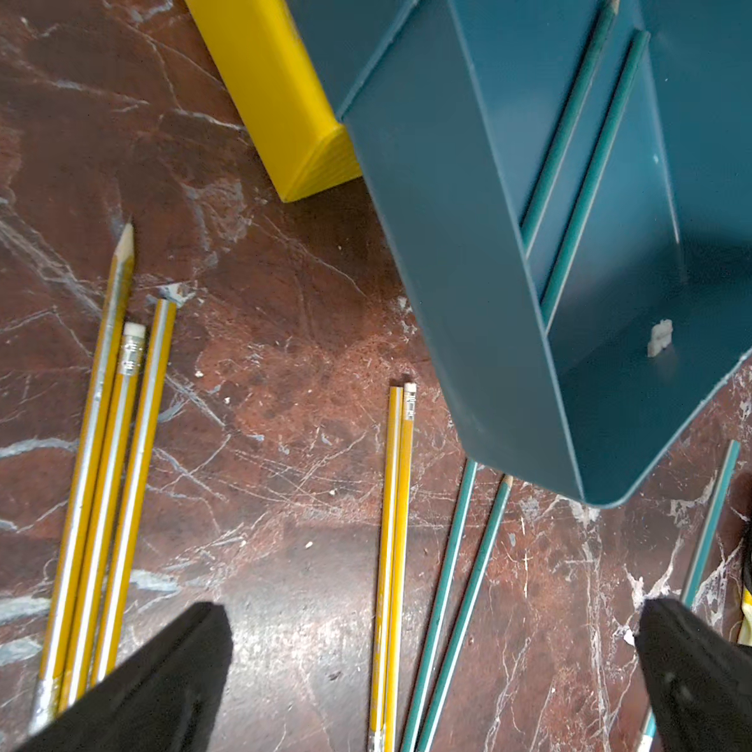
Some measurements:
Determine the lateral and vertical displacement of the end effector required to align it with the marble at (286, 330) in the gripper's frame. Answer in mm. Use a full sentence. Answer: Getting the TCP in line with the marble at (286, 330) takes 70 millimeters left and 15 millimeters up.
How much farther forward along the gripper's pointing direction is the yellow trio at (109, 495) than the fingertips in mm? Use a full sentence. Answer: The approach-axis offset between the TCP and the yellow trio at (109, 495) is 67 millimeters.
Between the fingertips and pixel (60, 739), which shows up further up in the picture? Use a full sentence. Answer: In the picture, the fingertips appear further up.
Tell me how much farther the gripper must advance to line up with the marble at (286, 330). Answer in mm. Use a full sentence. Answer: For the fingertips to be even with the marble at (286, 330), the arm must advance 132 millimeters.
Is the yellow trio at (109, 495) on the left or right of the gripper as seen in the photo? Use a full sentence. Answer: From the hand's current position, the yellow trio at (109, 495) is to the left.
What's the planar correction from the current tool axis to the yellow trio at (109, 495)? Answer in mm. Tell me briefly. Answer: Move the gripper 125 millimeters left and 24 millimeters down.
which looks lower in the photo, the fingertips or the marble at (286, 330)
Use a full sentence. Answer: The fingertips are lower in the photo.
